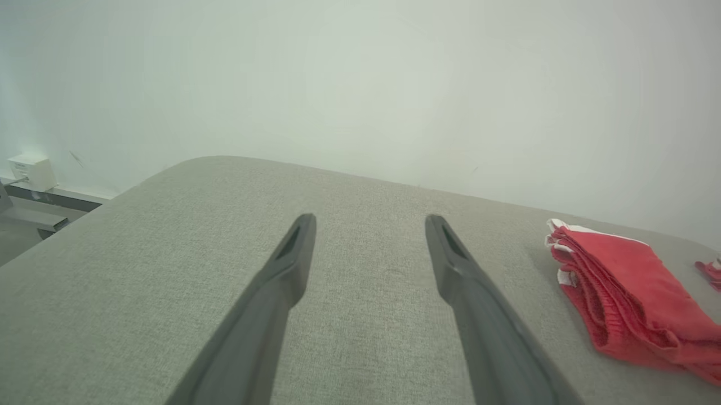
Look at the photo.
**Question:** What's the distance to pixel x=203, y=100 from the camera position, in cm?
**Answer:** About 61.4 cm.

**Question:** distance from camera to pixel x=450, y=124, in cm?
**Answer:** That's 60.6 cm.

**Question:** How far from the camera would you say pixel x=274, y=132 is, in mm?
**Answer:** It's about 639 mm away.

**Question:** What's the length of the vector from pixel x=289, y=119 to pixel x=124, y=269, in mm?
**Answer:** Around 472 mm, point to point.

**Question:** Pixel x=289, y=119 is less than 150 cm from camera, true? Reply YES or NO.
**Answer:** YES.

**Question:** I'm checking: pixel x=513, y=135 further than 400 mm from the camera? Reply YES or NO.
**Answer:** YES.

